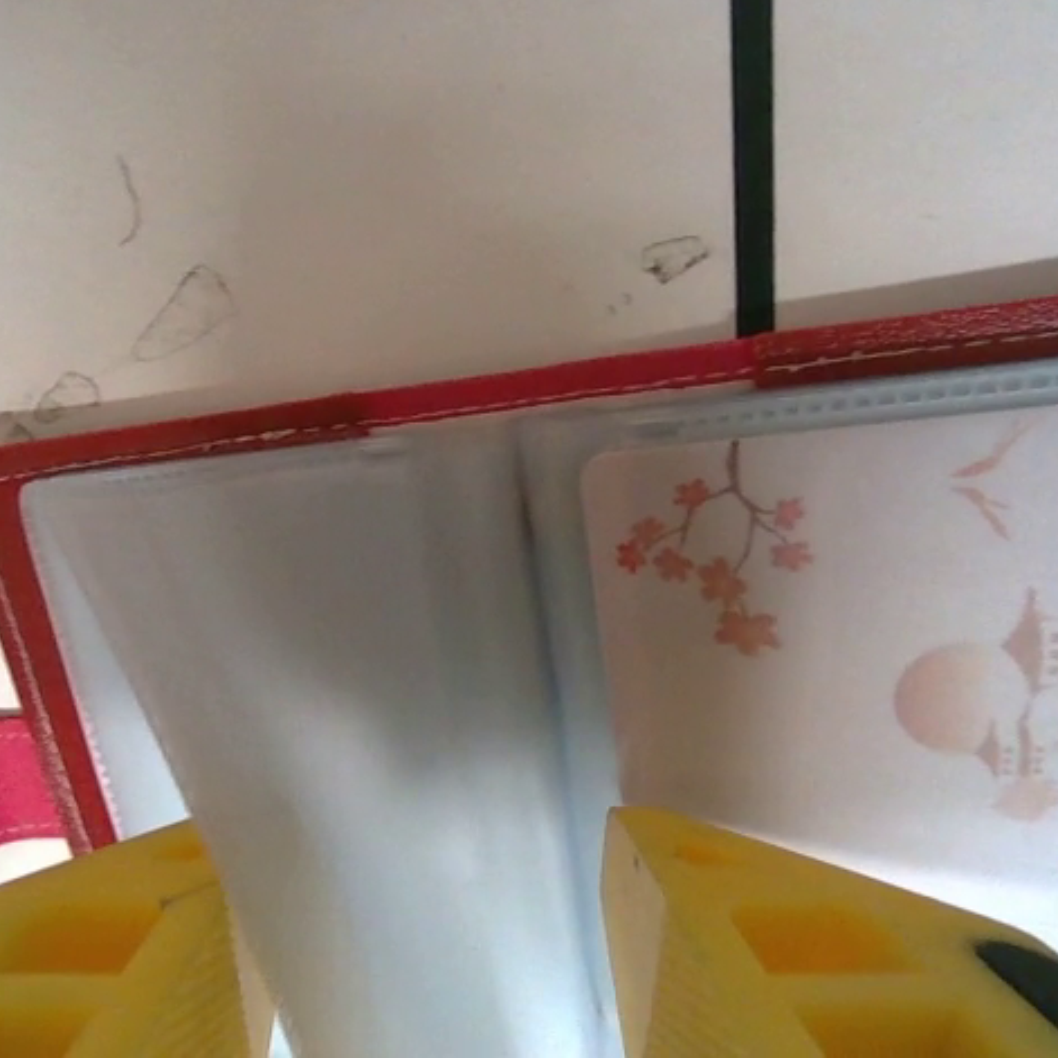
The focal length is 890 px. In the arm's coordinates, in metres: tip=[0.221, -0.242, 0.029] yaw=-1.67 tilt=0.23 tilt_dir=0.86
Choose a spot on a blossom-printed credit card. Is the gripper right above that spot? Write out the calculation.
Blossom-printed credit card: at (877, 632)
Going straight down, the gripper lands at: (464, 780)
Gap right in the picture ~ 0.042 m
Gap up in the picture ~ 0.022 m
Picture right, in the arm's axes = (cos(yaw), sin(yaw)) = (cos(-1.67), sin(-1.67)) = (-0.099, -0.995)
Picture up, in the arm's axes = (-sin(yaw), cos(yaw)) = (0.995, -0.099)
Move = gap right * picture right + gap up * picture up = 0.042 * (-0.099, -0.995) + 0.022 * (0.995, -0.099) = (0.018, -0.044) m
New position = tip + move = (0.221, -0.242) + (0.018, -0.044) = (0.239, -0.286) m
Distance to move = sqrt(0.018**2 + (-0.044)**2) = 0.048 m
Lined up (within 0.02 m)? 0.048 >= 0.02, so no
